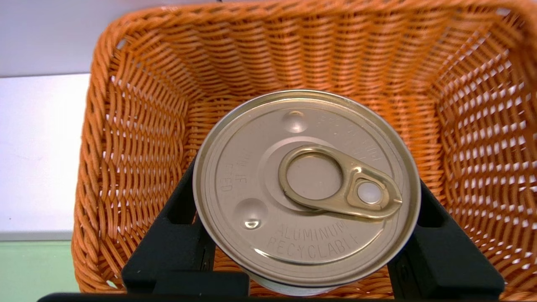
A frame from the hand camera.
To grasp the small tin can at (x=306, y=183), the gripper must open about 6.6 cm.
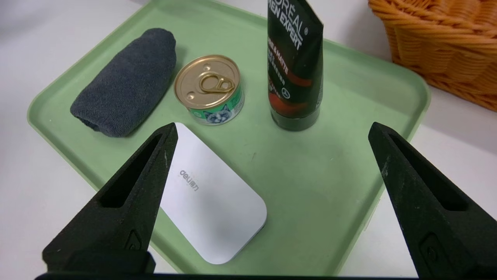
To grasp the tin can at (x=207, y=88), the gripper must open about 6.2 cm.
